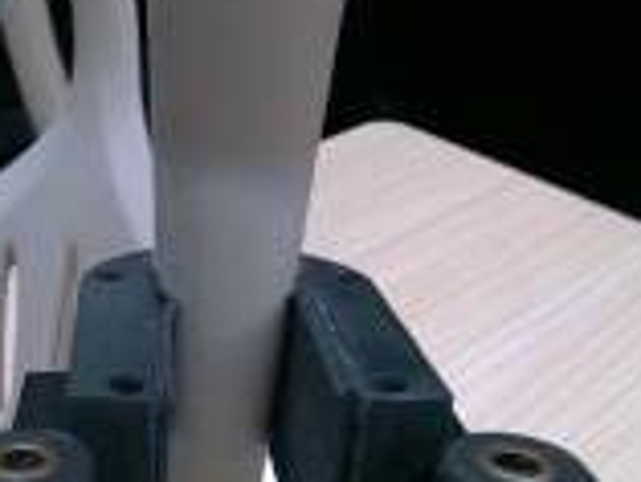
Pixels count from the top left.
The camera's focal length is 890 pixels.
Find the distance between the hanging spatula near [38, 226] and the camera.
Around 203 millimetres.

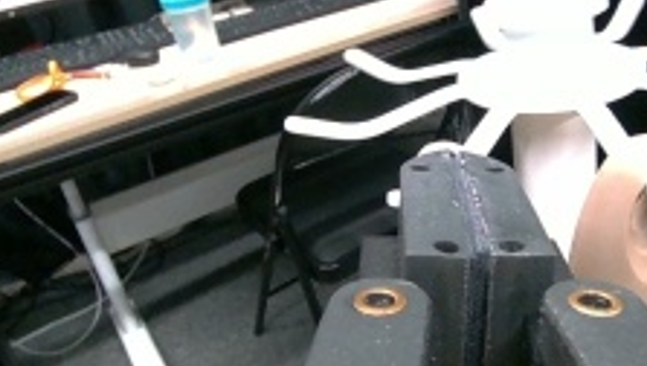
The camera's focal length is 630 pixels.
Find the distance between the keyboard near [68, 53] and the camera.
Around 1406 millimetres.

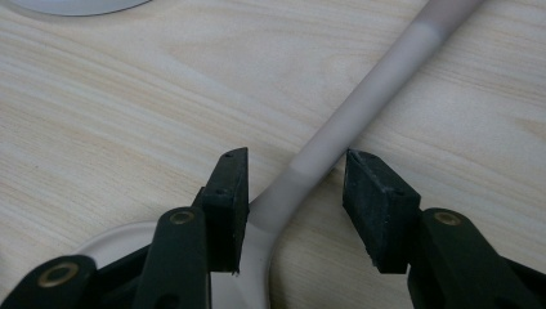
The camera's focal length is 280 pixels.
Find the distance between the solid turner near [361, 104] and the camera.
Around 94 millimetres.

